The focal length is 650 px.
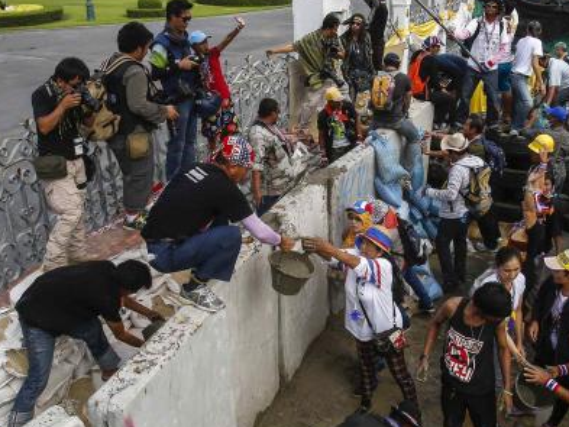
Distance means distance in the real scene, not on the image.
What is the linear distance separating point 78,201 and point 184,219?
1.26 metres

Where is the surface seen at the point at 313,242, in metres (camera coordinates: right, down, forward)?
(0.23, 0.21, 4.82)

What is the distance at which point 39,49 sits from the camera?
19.9 metres

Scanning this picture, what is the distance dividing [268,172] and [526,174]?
12.4ft

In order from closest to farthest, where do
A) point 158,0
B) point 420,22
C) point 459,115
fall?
point 459,115 → point 420,22 → point 158,0

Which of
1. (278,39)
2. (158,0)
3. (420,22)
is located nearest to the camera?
(420,22)

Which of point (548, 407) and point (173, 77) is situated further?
point (173, 77)

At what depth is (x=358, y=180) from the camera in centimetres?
703

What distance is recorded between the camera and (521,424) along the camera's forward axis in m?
5.41

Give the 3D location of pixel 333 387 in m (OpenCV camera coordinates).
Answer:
(0.47, 1.57, 5.89)

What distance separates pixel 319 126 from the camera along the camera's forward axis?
323 inches

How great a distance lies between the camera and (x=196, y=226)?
459 cm

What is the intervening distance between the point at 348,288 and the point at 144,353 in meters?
1.80

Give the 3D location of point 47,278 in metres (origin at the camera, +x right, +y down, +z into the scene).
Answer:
(-1.41, 0.39, 4.09)

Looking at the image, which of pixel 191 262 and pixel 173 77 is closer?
pixel 191 262

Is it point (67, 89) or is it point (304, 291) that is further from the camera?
point (304, 291)

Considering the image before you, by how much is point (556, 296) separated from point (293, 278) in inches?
80.7

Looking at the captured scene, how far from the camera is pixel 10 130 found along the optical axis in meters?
11.0

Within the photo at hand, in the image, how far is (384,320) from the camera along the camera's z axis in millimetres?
4866

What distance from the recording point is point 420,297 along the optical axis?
22.6ft

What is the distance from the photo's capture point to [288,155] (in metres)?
7.17

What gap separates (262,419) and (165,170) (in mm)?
3185

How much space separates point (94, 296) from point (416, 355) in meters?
3.46
